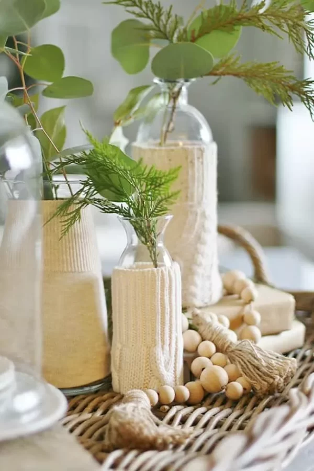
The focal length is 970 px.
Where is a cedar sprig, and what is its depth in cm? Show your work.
Position in the image: (130, 195)
Opposite edges: (56, 166), (168, 211)
Size in pixels = sqrt((168 - 56)**2 + (211 - 166)**2) = 121 px
Actual size ~ 10.9 cm
Depth = focal length * actual size / size in pixels = 970 * 10.9 / 121 = 87.4 cm
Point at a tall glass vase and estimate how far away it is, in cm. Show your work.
Position in the image: (192, 184)
Opposite edges: (169, 82), (205, 305)
Size in pixels = sqrt((205 - 169)**2 + (305 - 82)**2) = 226 px
Actual size ~ 23.3 cm
Depth = focal length * actual size / size in pixels = 970 * 23.3 / 226 = 100.0 cm
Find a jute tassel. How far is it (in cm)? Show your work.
Position in the image: (250, 358)
Opposite edges: (192, 316), (287, 383)
Size in pixels = sqrt((287 - 192)**2 + (383 - 316)**2) = 116 px
Actual size ~ 10.4 cm
Depth = focal length * actual size / size in pixels = 970 * 10.4 / 116 = 87.0 cm
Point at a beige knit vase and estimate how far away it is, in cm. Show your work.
Position in the image: (72, 303)
Opposite edges: (58, 201), (77, 386)
Size in pixels = sqrt((77 - 58)**2 + (386 - 201)**2) = 186 px
Actual size ~ 16.9 cm
Depth = focal length * actual size / size in pixels = 970 * 16.9 / 186 = 88.1 cm
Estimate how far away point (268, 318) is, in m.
1.001
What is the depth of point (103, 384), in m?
0.908
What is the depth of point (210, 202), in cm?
101.7
